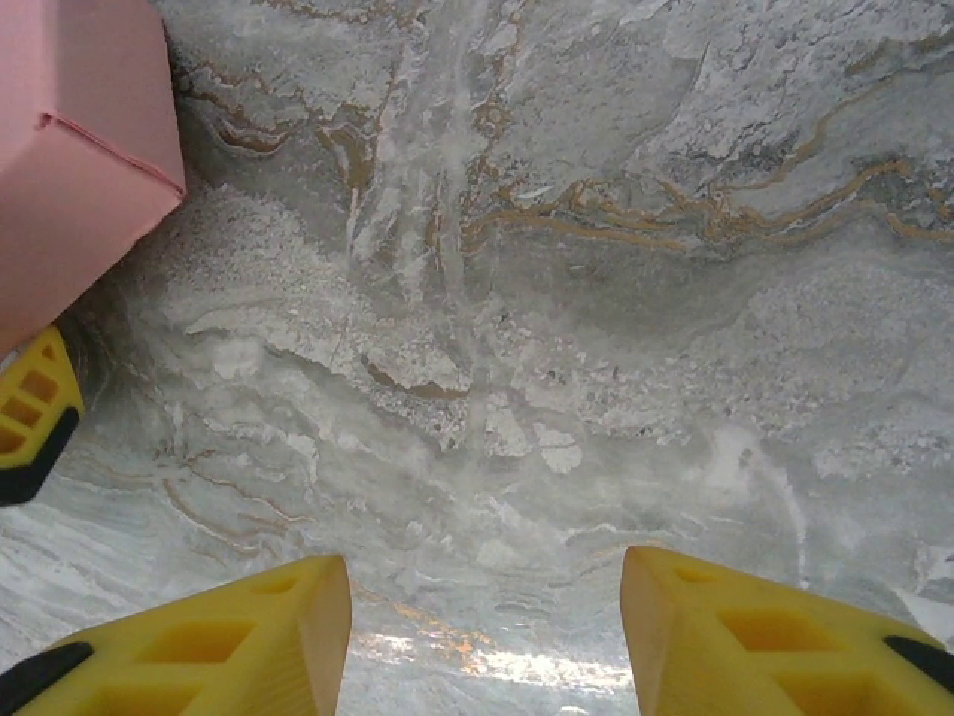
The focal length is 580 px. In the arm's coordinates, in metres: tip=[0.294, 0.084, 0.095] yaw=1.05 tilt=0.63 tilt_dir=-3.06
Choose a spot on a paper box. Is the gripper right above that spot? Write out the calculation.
Paper box: at (75, 164)
Going straight down, the gripper lands at: (589, 496)
Error right in the image ~ -0.130 m
Error up in the image ~ 0.097 m
Image right, in the arm's axes = (cos(yaw), sin(yaw)) = (cos(1.05), sin(1.05)) = (0.498, 0.867)
Image up, in the arm's axes = (-sin(yaw), cos(yaw)) = (-0.867, 0.498)
Move = error right * image right + error up * image up = -0.130 * (0.498, 0.867) + 0.097 * (-0.867, 0.498) = (-0.149, -0.064) m
New position = tip + move = (0.294, 0.084) + (-0.149, -0.064) = (0.145, 0.020) m
Length of the move = sqrt((-0.149)**2 + (-0.064)**2) = 0.162 m
Lined up (within 0.02 m)? 0.162 >= 0.02, so no
